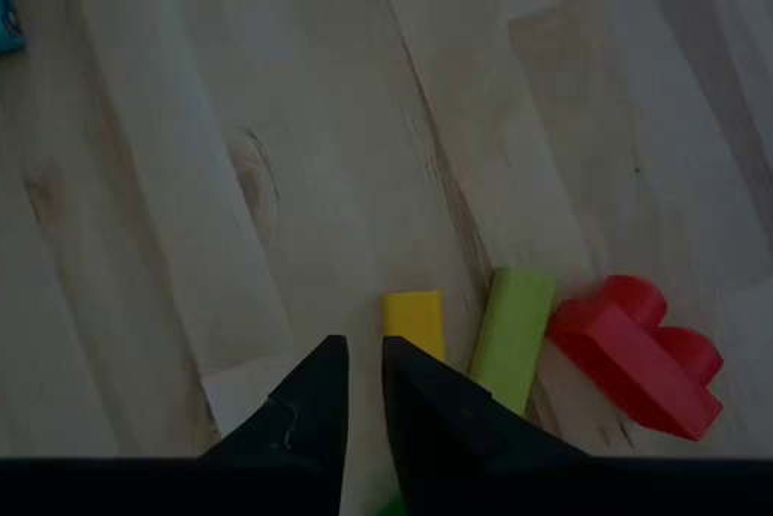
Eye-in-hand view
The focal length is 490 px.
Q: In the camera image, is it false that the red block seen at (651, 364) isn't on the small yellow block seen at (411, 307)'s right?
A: yes
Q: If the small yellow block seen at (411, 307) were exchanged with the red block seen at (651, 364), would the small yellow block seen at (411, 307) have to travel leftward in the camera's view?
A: no
